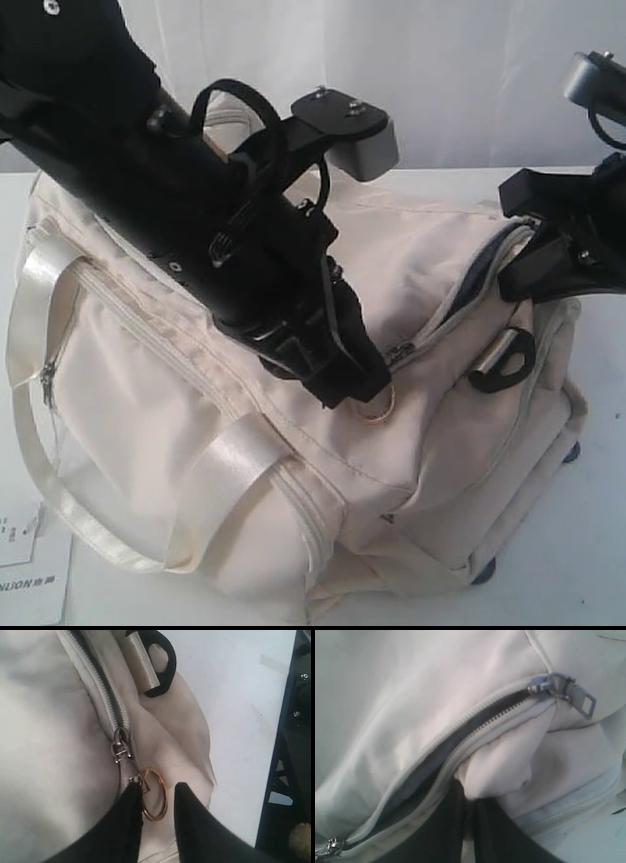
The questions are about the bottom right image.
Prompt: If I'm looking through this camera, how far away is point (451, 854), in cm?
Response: Looks like 6.1 centimetres.

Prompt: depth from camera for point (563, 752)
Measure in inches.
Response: Point (563, 752) sits about 4.3 inches away.

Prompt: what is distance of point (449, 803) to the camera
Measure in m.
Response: Its depth is about 0.092 metres.

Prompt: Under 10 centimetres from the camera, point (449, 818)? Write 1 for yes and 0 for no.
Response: 1

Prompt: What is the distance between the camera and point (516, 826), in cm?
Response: 8.0 centimetres or so.

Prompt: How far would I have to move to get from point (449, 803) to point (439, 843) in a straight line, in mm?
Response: It comes to 26 millimetres.

